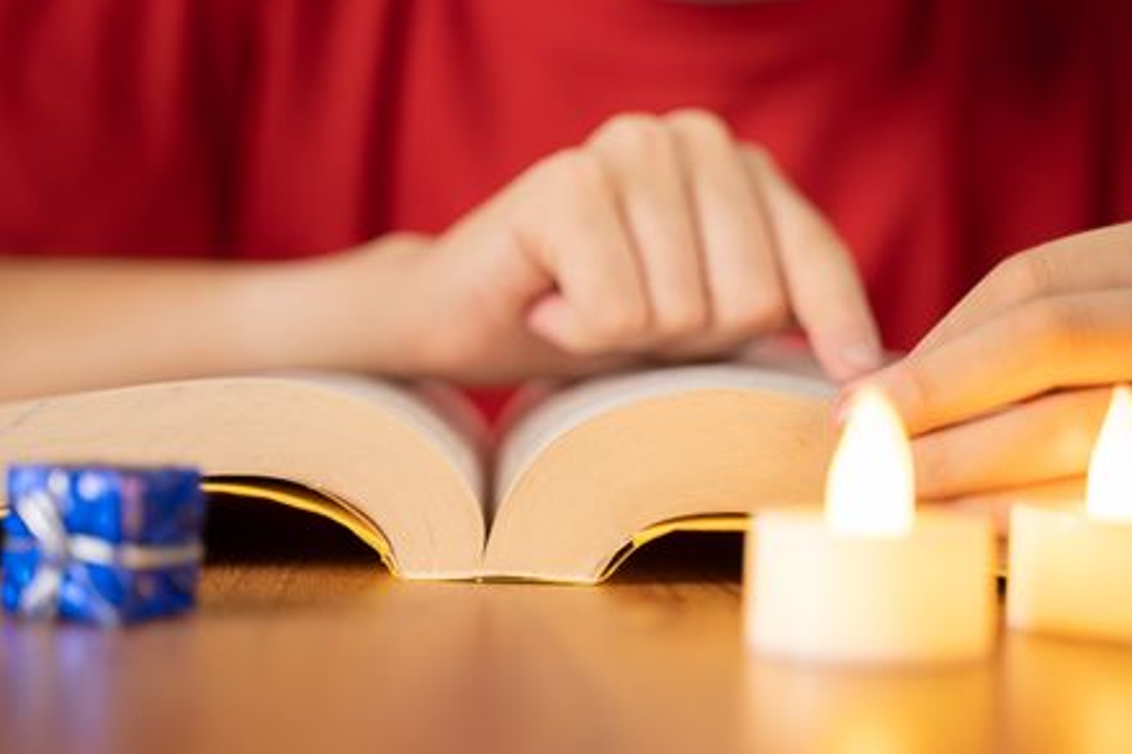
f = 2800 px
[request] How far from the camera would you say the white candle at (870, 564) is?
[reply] approximately 0.422 m
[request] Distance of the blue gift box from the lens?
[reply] approximately 0.451 m
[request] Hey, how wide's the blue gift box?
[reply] approximately 0.033 m
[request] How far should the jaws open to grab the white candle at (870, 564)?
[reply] approximately 0.038 m
